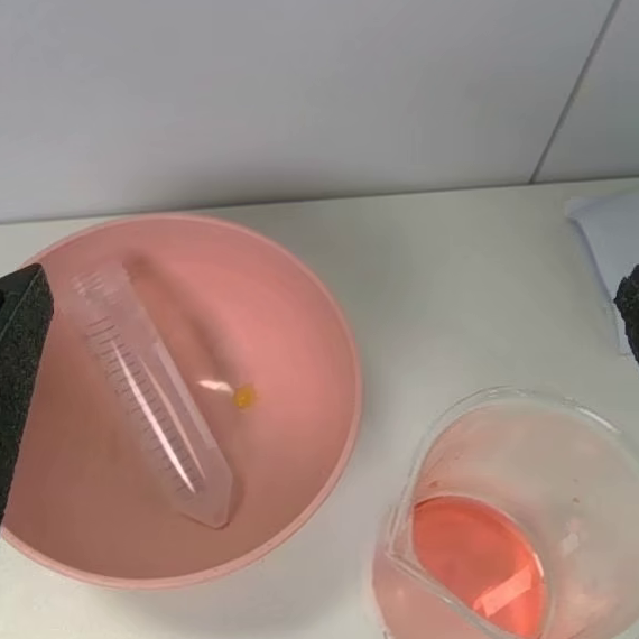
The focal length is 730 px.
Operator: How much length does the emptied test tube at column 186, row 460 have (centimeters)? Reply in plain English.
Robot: Best guess, 12.0 cm.
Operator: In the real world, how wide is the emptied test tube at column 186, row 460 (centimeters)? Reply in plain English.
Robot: 2.6 cm, roughly.
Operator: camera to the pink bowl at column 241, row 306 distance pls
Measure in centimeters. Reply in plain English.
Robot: It's 32.6 cm away.
